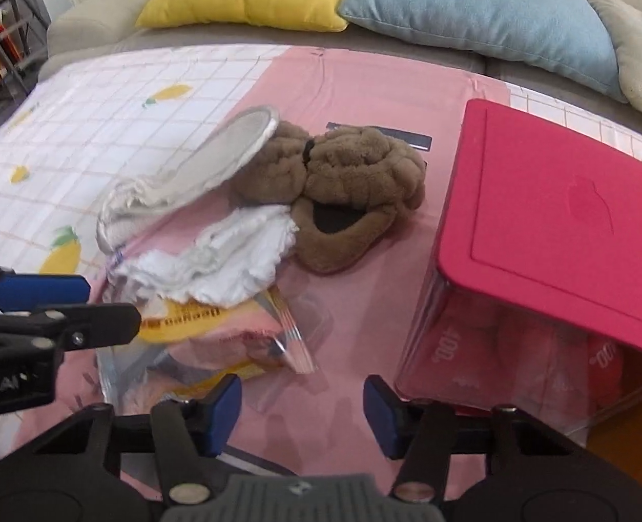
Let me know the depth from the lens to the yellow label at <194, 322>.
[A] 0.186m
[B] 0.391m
A
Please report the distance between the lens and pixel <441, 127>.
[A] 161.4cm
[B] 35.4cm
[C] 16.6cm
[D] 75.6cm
B
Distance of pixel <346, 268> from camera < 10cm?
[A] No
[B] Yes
A
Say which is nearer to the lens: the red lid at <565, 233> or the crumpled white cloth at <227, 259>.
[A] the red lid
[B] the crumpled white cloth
A
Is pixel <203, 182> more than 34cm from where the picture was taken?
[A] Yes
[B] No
B
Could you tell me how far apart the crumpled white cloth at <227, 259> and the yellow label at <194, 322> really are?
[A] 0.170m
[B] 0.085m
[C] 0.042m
C
